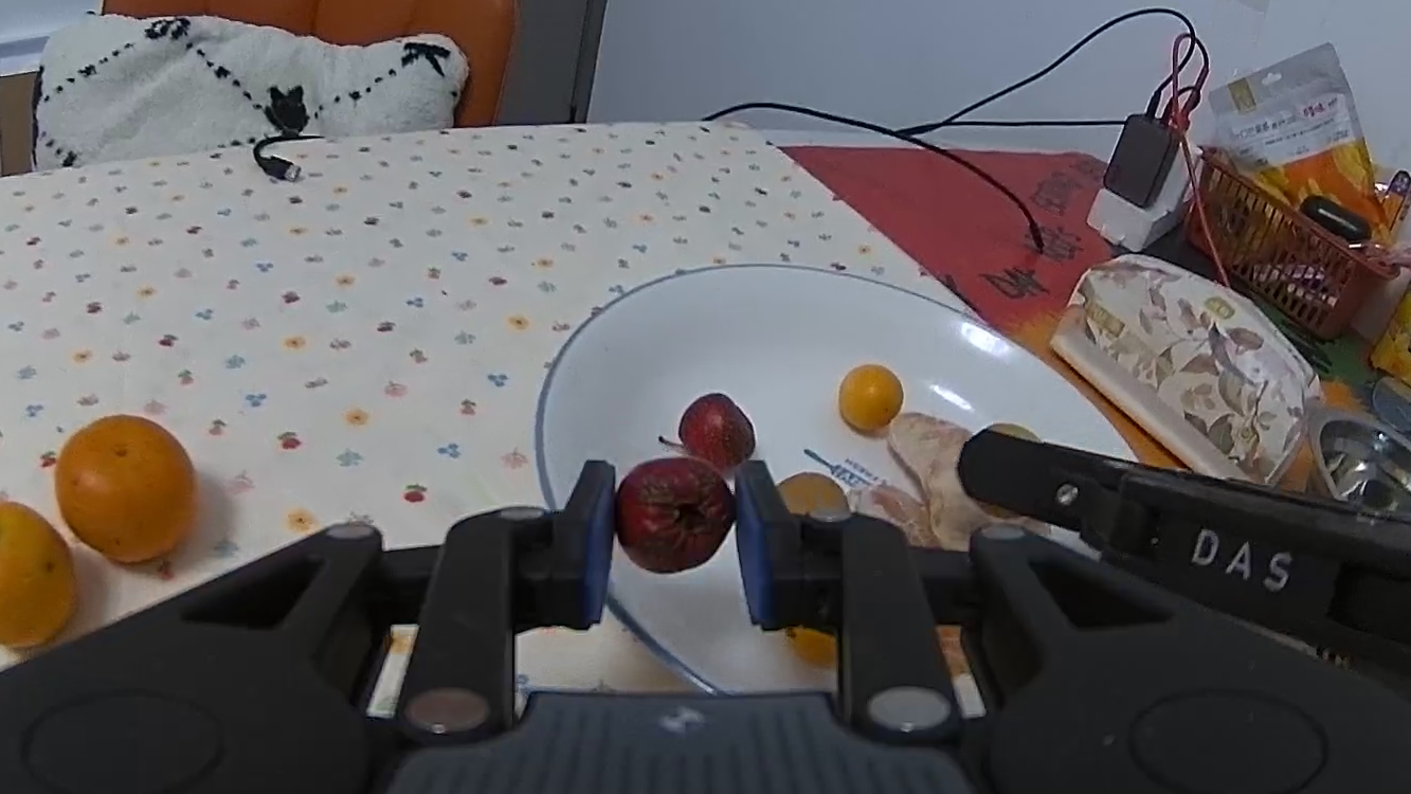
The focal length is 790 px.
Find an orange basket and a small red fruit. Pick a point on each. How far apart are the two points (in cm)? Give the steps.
Orange basket: at (1272, 252), depth ≈ 53.2 cm
Small red fruit: at (673, 505), depth ≈ 13.9 cm
Gap across the image ≈ 51.4 cm
Depth gap = 53.2 − 13.9 = 39.3 cm
Distance = √(gap across the image² + depth gap²) = √(51.4² + 39.3²) = 64.7 cm
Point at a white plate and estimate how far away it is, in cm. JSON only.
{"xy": [773, 338], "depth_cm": 30.1}
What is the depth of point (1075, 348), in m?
0.366
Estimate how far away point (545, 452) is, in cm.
20.2
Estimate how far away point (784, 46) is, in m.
1.267
